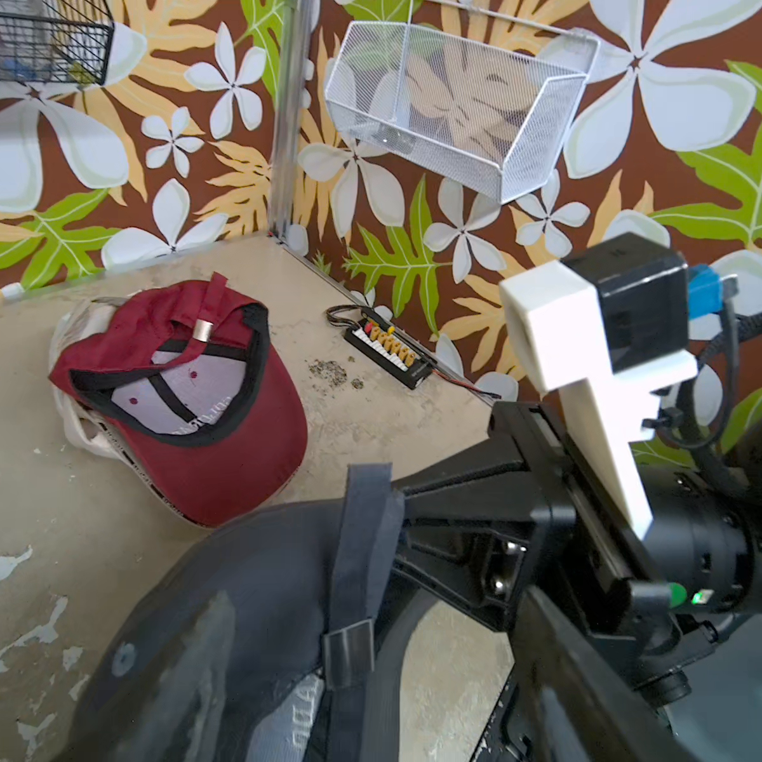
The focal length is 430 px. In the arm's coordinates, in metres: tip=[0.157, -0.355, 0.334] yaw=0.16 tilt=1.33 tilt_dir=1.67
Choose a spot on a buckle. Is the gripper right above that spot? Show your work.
Buckle: at (347, 650)
Where the gripper would land: (315, 719)
Offset right in the image: about 0.006 m
Offset up in the image: about 0.014 m
Image right, in the arm's axes = (cos(yaw), sin(yaw)) = (cos(0.16), sin(0.16)) = (0.987, 0.159)
Image up, in the arm's axes = (-sin(yaw), cos(yaw)) = (-0.159, 0.987)
Move = offset right * image right + offset up * image up = 0.006 * (0.987, 0.159) + 0.014 * (-0.159, 0.987) = (0.004, 0.015) m
Target = tip + move = (0.157, -0.355) + (0.004, 0.015) = (0.161, -0.340) m
Distance to move = sqrt(0.004^2 + 0.015^2) = 0.016 m
Lined up (within 0.02 m)? 0.016 < 0.02, so yes
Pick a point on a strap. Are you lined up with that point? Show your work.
Strap: at (359, 529)
Where the gripper would land: (315, 719)
Offset right in the image: about 0.004 m
Offset up in the image: about 0.043 m
Image right, in the arm's axes = (cos(yaw), sin(yaw)) = (cos(0.16), sin(0.16)) = (0.987, 0.159)
Image up, in the arm's axes = (-sin(yaw), cos(yaw)) = (-0.159, 0.987)
Move = offset right * image right + offset up * image up = 0.004 * (0.987, 0.159) + 0.043 * (-0.159, 0.987) = (-0.003, 0.043) m
Target = tip + move = (0.157, -0.355) + (-0.003, 0.043) = (0.154, -0.312) m
Distance to move = sqrt((-0.003)^2 + 0.043^2) = 0.043 m
Lined up (within 0.02 m)? 0.043 >= 0.02, so no
